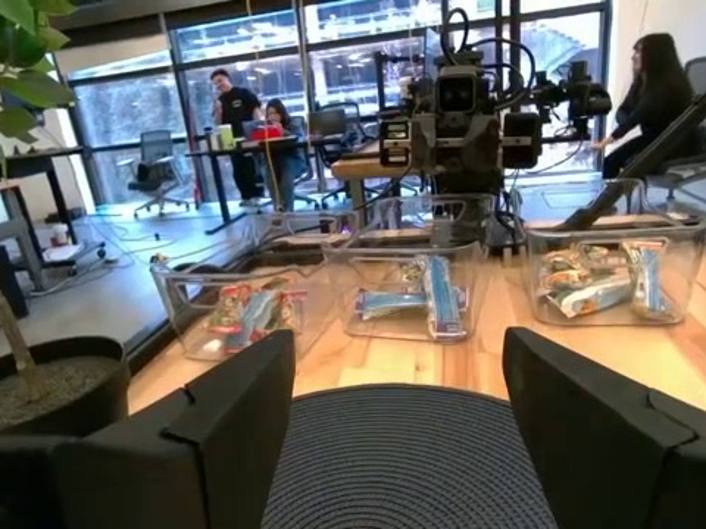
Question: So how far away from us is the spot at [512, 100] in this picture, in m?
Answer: 0.595

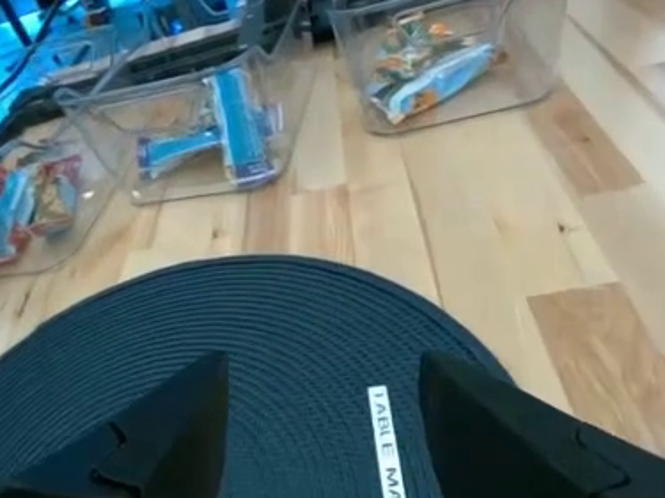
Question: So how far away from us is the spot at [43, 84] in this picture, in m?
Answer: 0.734

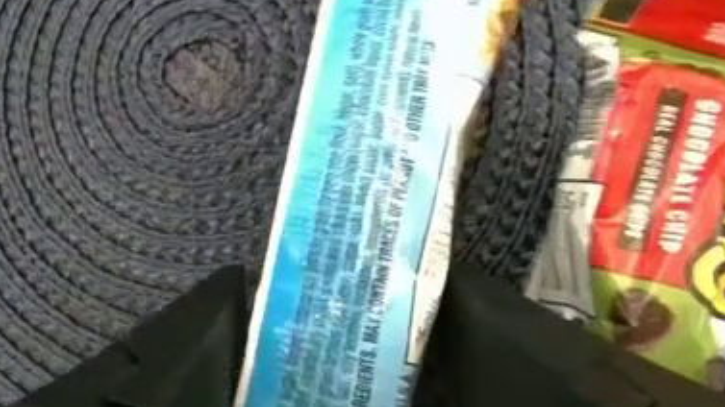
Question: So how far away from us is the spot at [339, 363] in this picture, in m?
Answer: 0.088

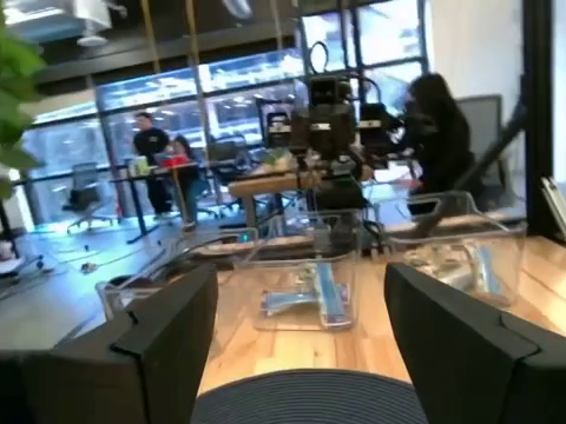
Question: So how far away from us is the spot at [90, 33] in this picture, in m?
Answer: 4.184

